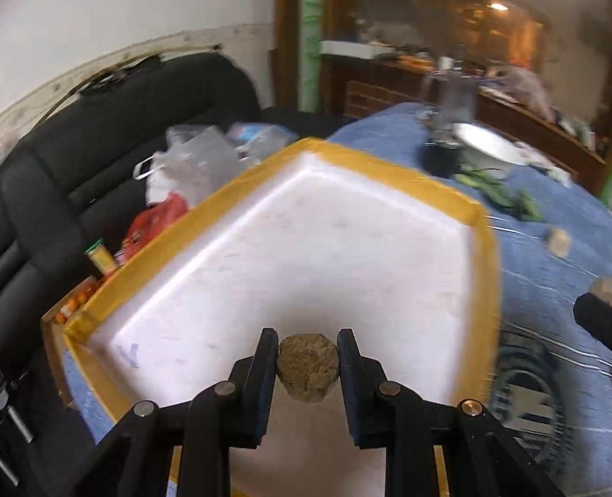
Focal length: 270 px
Distance of point [344, 202] from the lens (millimeters)?
265
Camera-to-point [112, 177] range (millimeters)?
595
Compared with point [264, 469], is point [204, 196] closer to the camera? Write 1 for yes and 0 for no.
0
How far does point [425, 206] lie from the point of view of this shot (millimeters)?
259
